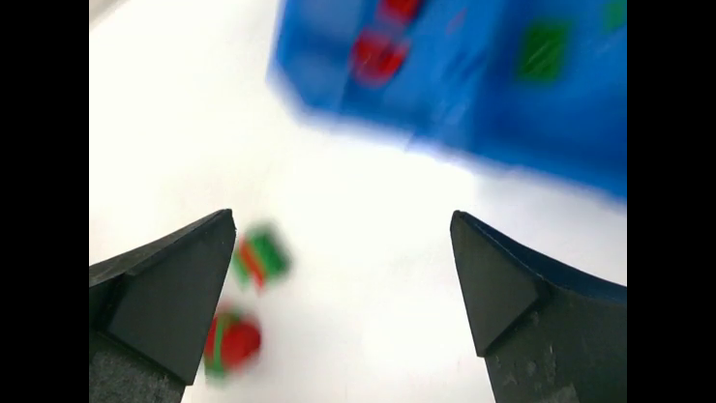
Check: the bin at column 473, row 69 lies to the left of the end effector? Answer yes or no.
No.
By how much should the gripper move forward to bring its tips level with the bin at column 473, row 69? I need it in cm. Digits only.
12.2
